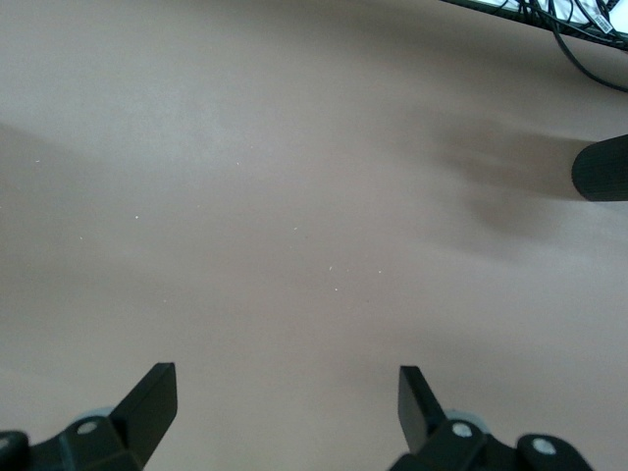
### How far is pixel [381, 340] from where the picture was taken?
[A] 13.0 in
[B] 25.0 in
[B]

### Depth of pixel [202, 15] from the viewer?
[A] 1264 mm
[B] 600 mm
[B]

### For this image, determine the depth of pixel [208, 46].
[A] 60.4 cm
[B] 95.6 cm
[A]

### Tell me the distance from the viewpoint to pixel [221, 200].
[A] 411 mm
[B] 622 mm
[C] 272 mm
[B]

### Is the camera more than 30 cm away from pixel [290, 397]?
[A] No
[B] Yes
[B]

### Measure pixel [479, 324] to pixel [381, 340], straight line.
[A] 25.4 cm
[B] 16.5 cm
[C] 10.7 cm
[B]

